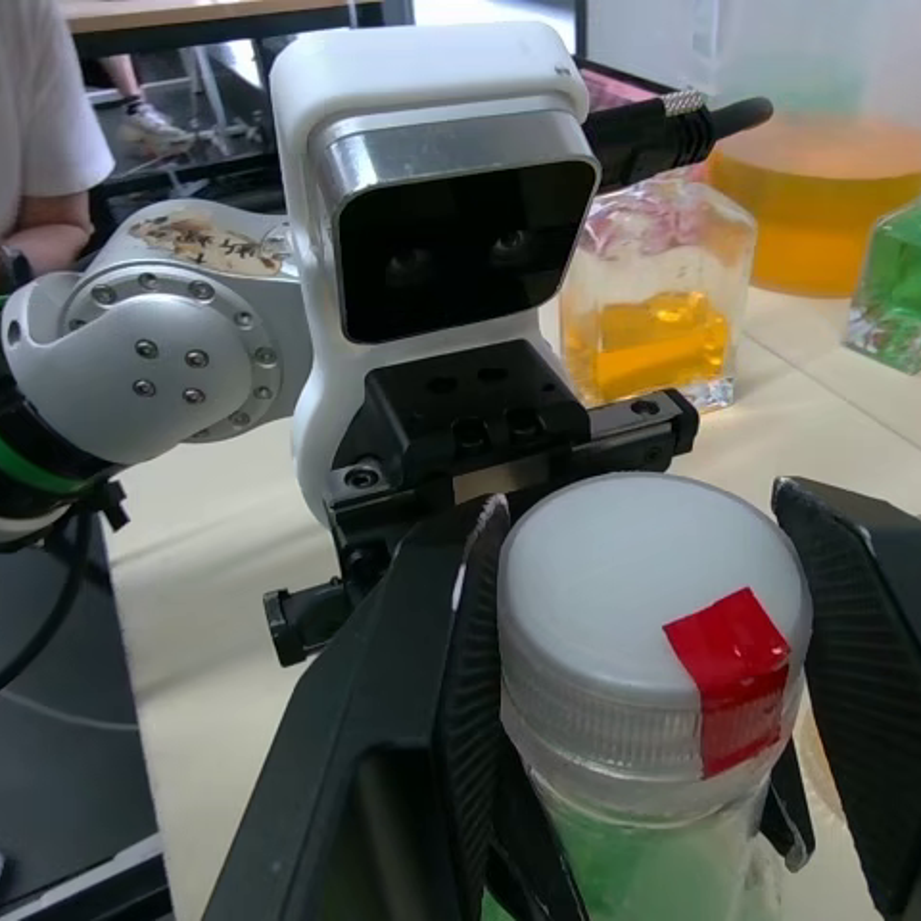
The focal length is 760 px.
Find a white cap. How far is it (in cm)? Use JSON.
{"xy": [622, 555], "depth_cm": 8.6}
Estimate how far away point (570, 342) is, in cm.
42.1
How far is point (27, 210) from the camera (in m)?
0.939
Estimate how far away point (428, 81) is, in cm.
10.5
